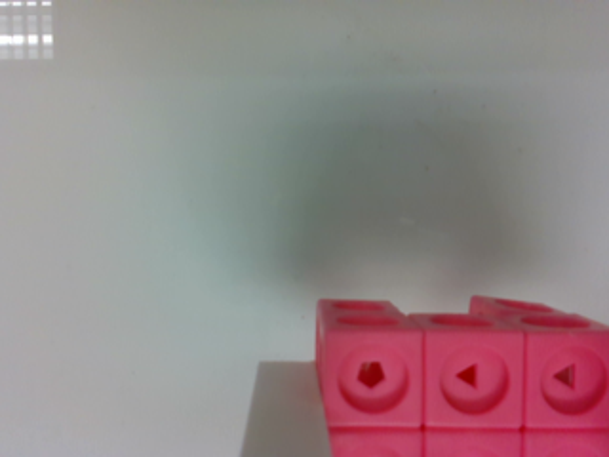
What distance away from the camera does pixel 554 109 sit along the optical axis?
0.179 meters

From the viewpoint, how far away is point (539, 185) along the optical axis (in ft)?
0.590

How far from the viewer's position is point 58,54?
0.173 m

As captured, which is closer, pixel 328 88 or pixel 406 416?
pixel 406 416

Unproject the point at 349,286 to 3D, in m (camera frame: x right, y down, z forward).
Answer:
(0.013, 0.018, 0.180)

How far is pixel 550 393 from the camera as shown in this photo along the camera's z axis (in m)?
0.110

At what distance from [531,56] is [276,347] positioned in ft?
0.386

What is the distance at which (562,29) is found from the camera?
0.581ft

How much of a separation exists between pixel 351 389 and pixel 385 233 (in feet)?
0.262

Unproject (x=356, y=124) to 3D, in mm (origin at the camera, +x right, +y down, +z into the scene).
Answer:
(15, -31, 177)

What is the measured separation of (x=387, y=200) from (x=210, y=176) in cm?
5.5

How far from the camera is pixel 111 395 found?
18.0cm

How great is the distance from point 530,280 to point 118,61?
141mm

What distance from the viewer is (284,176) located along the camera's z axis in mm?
178

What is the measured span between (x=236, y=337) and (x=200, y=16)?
0.097m

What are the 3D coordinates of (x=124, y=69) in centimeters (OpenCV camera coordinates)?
(-5.4, -4.7, 17.4)

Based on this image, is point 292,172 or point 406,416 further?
point 292,172

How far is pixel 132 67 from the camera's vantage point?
0.174 m

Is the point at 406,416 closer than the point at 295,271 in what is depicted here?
Yes

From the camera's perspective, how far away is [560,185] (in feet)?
0.591

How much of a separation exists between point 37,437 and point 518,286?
0.509 feet
